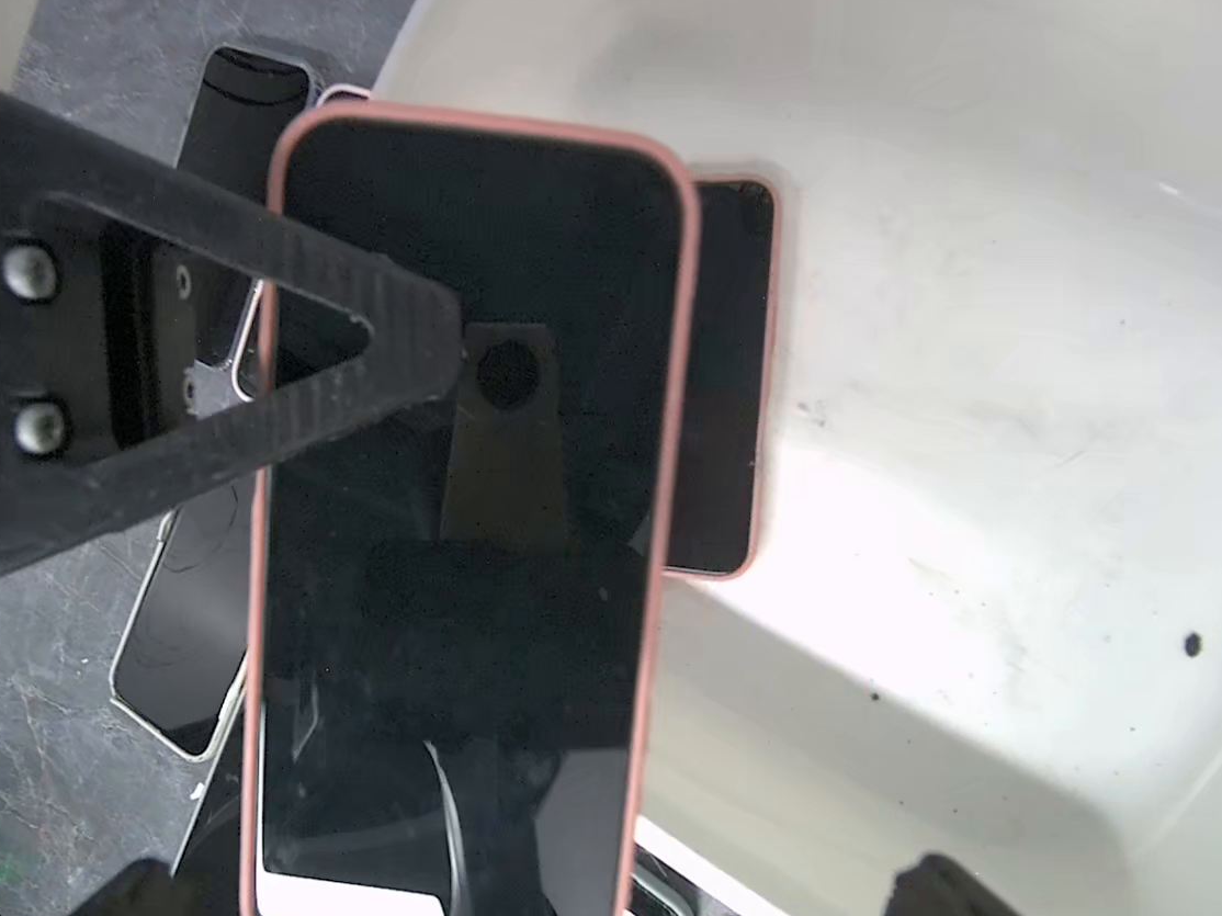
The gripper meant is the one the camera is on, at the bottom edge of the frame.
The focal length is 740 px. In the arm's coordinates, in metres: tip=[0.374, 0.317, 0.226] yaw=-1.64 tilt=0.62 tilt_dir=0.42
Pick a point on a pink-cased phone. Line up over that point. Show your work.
Pink-cased phone: pixel (468, 618)
Where the gripper would land: (640, 759)
Offset right in the image ≈ -0.033 m
Offset up in the image ≈ 0.027 m
Image right, in the arm's axes = (cos(yaw), sin(yaw)) = (cos(-1.64), sin(-1.64)) = (-0.069, -0.998)
Image up, in the arm's axes = (-sin(yaw), cos(yaw)) = (0.998, -0.069)
Move = offset right × image right + offset up × image up = -0.033 × (-0.069, -0.998) + 0.027 × (0.998, -0.069) = (0.029, 0.031) m
New position = tip + move = (0.374, 0.317) + (0.029, 0.031) = (0.403, 0.348) m
Distance to move = √(0.029² + 0.031²) = 0.042 m
Lined up before the move (within 0.02 m)? 0.042 ≥ 0.02, so no
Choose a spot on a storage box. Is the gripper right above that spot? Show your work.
Storage box: pixel (1106, 413)
Where the gripper would land: (640, 759)
Offset right in the image ≈ 0.137 m
Offset up in the image ≈ 0.084 m
Image right, in the arm's axes = (cos(yaw), sin(yaw)) = (cos(-1.64), sin(-1.64)) = (-0.069, -0.998)
Image up, in the arm's axes = (-sin(yaw), cos(yaw)) = (0.998, -0.069)
Move = offset right × image right + offset up × image up = 0.137 × (-0.069, -0.998) + 0.084 × (0.998, -0.069) = (0.074, -0.143) m
New position = tip + move = (0.374, 0.317) + (0.074, -0.143) = (0.448, 0.174) m
Distance to move = √(0.074² + (-0.143)²) = 0.161 m
Lined up (within 0.02 m)? 0.161 ≥ 0.02, so no
